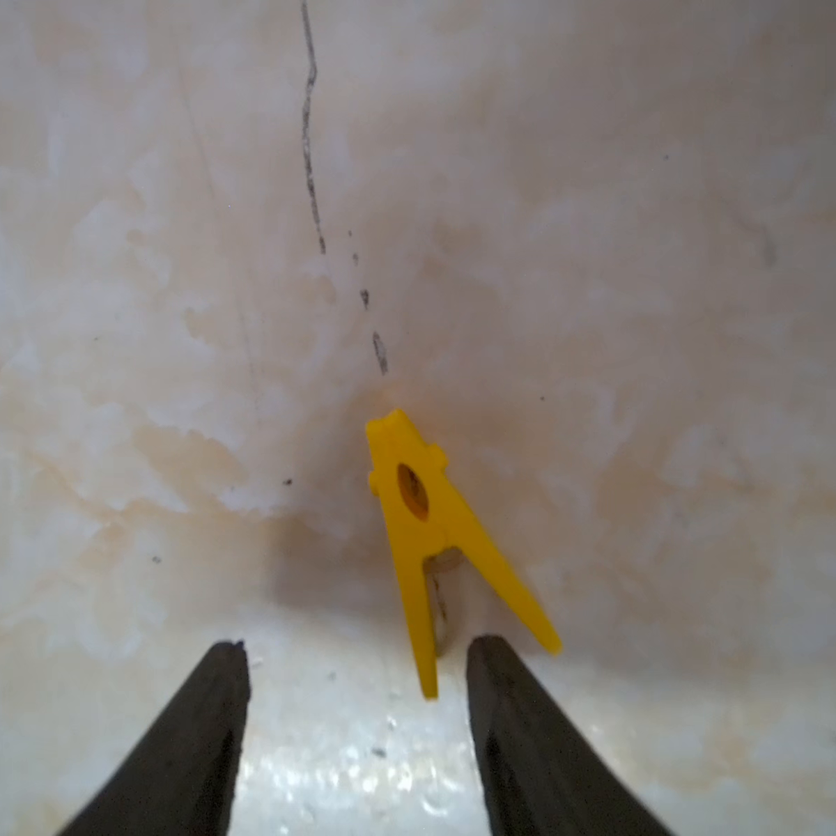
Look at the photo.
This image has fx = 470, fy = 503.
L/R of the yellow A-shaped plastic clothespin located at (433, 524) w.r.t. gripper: right
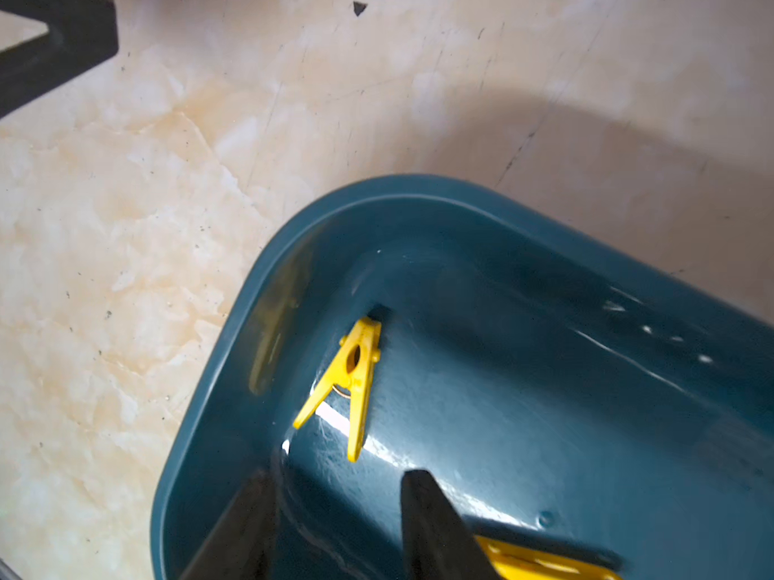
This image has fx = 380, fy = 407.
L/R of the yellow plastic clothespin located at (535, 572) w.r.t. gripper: right
